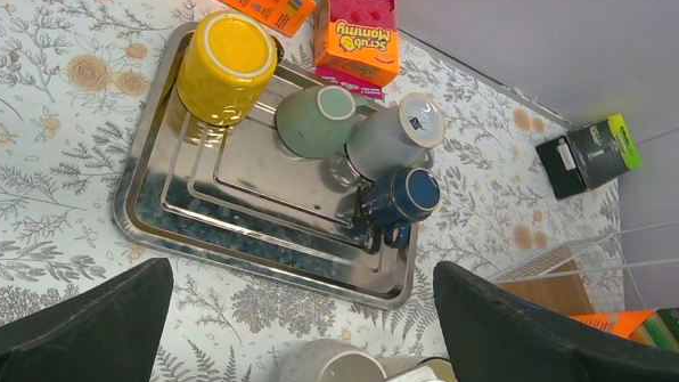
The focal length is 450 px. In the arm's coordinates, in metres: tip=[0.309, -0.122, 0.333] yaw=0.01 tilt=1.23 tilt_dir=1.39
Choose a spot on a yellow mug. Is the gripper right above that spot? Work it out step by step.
Yellow mug: pixel (223, 64)
Going straight down, the gripper lands at: (146, 324)
Error right in the picture ≈ 0.027 m
Error up in the picture ≈ 0.231 m
Picture right, in the arm's axes = (cos(yaw), sin(yaw)) = (cos(0.01), sin(0.01)) = (1.000, 0.010)
Picture up, in the arm's axes = (-sin(yaw), cos(yaw)) = (-0.010, 1.000)
Move = error right × picture right + error up × picture up = 0.027 × (1.000, 0.010) + 0.231 × (-0.010, 1.000) = (0.025, 0.231) m
New position = tip + move = (0.309, -0.122) + (0.025, 0.231) = (0.334, 0.109) m
Length of the move = √(0.025² + 0.231²) = 0.232 m
Lined up (within 0.02 m)? 0.232 ≥ 0.02, so no
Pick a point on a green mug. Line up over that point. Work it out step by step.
Green mug: pixel (315, 120)
Going straight down, the gripper lands at: (146, 324)
Error right in the picture ≈ 0.141 m
Error up in the picture ≈ 0.219 m
Picture right, in the arm's axes = (cos(yaw), sin(yaw)) = (cos(0.01), sin(0.01)) = (1.000, 0.010)
Picture up, in the arm's axes = (-sin(yaw), cos(yaw)) = (-0.010, 1.000)
Move = error right × picture right + error up × picture up = 0.141 × (1.000, 0.010) + 0.219 × (-0.010, 1.000) = (0.139, 0.220) m
New position = tip + move = (0.309, -0.122) + (0.139, 0.220) = (0.448, 0.098) m
Length of the move = √(0.139² + 0.220²) = 0.260 m
Already lined up (within 0.02 m)? 0.260 ≥ 0.02, so no
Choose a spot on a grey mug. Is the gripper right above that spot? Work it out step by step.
Grey mug: pixel (400, 132)
Going straight down, the gripper lands at: (146, 324)
Error right in the picture ≈ 0.230 m
Error up in the picture ≈ 0.211 m
Picture right, in the arm's axes = (cos(yaw), sin(yaw)) = (cos(0.01), sin(0.01)) = (1.000, 0.010)
Picture up, in the arm's axes = (-sin(yaw), cos(yaw)) = (-0.010, 1.000)
Move = error right × picture right + error up × picture up = 0.230 × (1.000, 0.010) + 0.211 × (-0.010, 1.000) = (0.228, 0.213) m
New position = tip + move = (0.309, -0.122) + (0.228, 0.213) = (0.537, 0.091) m
Length of the move = √(0.228² + 0.213²) = 0.312 m
Lined up (within 0.02 m)? 0.312 ≥ 0.02, so no
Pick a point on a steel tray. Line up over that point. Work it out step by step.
Steel tray: pixel (155, 212)
Going straight down, the gripper lands at: (146, 324)
Error right in the picture ≈ -0.004 m
Error up in the picture ≈ 0.107 m
Picture right, in the arm's axes = (cos(yaw), sin(yaw)) = (cos(0.01), sin(0.01)) = (1.000, 0.010)
Picture up, in the arm's axes = (-sin(yaw), cos(yaw)) = (-0.010, 1.000)
Move = error right × picture right + error up × picture up = -0.004 × (1.000, 0.010) + 0.107 × (-0.010, 1.000) = (-0.005, 0.107) m
New position = tip + move = (0.309, -0.122) + (-0.005, 0.107) = (0.304, -0.015) m
Length of the move = √((-0.005)² + 0.107²) = 0.107 m
Already lined up (within 0.02 m)? 0.107 ≥ 0.02, so no
